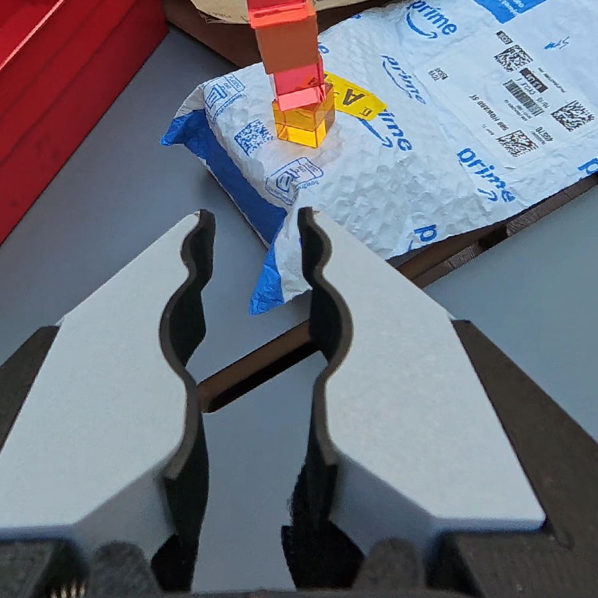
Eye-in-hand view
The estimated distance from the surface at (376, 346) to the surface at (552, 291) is 263 mm.
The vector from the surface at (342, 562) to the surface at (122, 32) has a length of 405 mm.
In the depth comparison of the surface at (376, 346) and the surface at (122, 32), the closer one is the surface at (376, 346).
